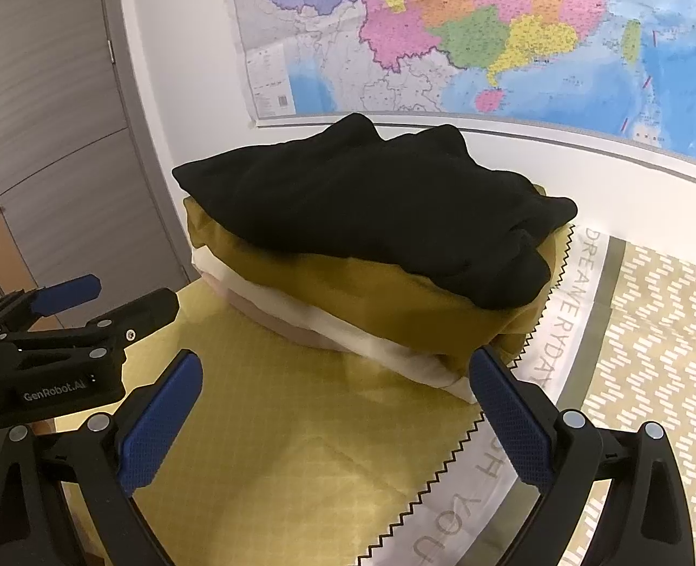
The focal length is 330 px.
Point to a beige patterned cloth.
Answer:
(669, 342)

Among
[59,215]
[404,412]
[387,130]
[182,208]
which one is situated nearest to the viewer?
[404,412]

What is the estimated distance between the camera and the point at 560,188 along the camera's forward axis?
32.3cm

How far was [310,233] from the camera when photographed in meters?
0.248

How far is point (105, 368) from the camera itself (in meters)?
0.094

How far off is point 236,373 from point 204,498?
130mm

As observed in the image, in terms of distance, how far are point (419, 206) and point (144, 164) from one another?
1.352 m

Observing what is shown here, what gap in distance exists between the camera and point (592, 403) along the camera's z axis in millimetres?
208

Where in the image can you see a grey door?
[41, 115]

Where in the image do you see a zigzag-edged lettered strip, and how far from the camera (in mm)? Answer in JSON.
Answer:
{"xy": [490, 456], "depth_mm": 202}

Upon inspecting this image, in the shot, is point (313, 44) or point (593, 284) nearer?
point (593, 284)

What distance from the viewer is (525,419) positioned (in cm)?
7.3

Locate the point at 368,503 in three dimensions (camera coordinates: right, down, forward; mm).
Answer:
(15, 150, 191)

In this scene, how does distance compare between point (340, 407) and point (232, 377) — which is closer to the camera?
point (340, 407)

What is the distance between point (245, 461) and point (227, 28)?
31.37 inches

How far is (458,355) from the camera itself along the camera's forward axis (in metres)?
0.212

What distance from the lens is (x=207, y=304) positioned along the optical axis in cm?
39.7

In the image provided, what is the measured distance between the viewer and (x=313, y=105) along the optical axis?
52.3cm

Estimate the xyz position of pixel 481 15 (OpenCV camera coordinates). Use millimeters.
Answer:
(155, -293, 261)

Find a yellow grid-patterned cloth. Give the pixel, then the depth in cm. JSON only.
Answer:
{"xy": [279, 429], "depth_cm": 25.0}

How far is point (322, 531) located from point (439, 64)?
480mm
